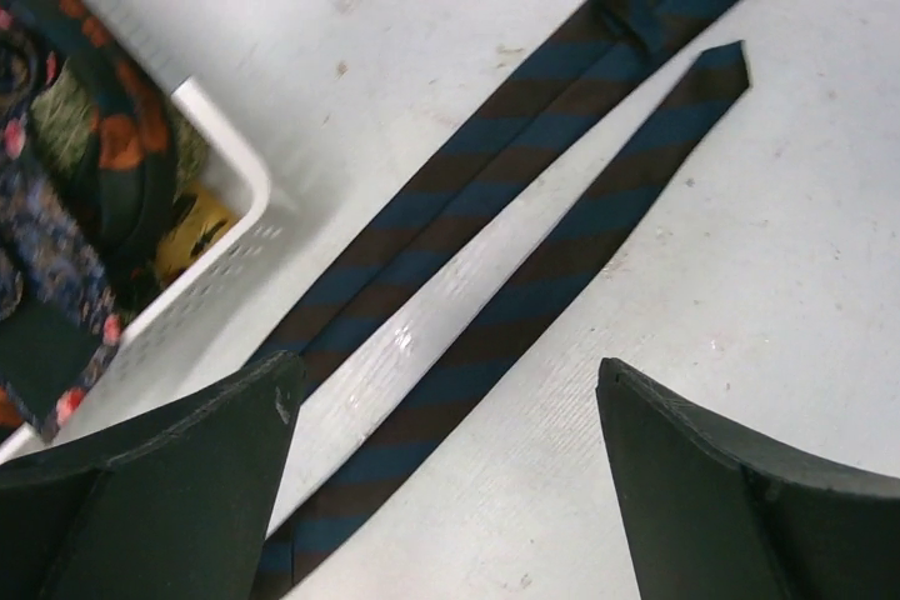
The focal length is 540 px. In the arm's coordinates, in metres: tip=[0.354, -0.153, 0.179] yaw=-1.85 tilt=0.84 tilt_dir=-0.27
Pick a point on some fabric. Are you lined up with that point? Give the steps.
Fabric: pixel (33, 256)
Going straight down, the gripper lands at: (461, 322)
Gap right in the picture ≈ -0.183 m
Gap up in the picture ≈ 0.033 m
Picture right, in the arm's axes = (cos(yaw), sin(yaw)) = (cos(-1.85), sin(-1.85)) = (-0.276, -0.961)
Picture up, in the arm's axes = (-sin(yaw), cos(yaw)) = (0.961, -0.276)
Move = gap right × picture right + gap up × picture up = -0.183 × (-0.276, -0.961) + 0.033 × (0.961, -0.276) = (0.082, 0.167) m
Target = tip + move = (0.354, -0.153) + (0.082, 0.167) = (0.436, 0.014) m
Distance to move = √(0.082² + 0.167²) = 0.186 m
Lined up (within 0.02 m)? 0.186 ≥ 0.02, so no
